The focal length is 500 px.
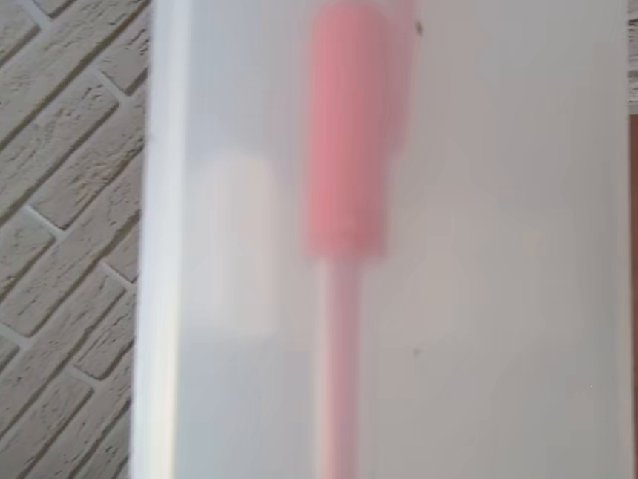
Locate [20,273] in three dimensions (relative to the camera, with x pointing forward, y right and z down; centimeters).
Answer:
(61.9, -32.3, 4.2)

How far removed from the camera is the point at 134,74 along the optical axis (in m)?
0.68

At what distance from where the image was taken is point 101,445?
0.67m

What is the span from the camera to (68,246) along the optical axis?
2.114 feet

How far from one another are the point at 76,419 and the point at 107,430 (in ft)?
0.13

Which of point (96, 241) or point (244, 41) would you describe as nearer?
point (244, 41)

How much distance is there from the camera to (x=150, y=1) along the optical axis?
0.68 meters

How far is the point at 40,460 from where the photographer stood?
25.10 inches

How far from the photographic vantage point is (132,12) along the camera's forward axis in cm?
67.0

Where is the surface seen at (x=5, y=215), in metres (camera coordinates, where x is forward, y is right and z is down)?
(0.609, -0.327, -0.017)

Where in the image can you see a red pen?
(343, 131)

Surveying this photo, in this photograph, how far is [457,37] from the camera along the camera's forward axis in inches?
2.43

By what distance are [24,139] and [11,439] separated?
315 mm

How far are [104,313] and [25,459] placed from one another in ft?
0.59

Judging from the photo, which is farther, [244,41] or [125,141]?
[125,141]

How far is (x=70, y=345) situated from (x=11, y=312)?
0.07 m

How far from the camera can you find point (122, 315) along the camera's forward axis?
2.228 feet

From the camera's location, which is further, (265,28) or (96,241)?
(96,241)
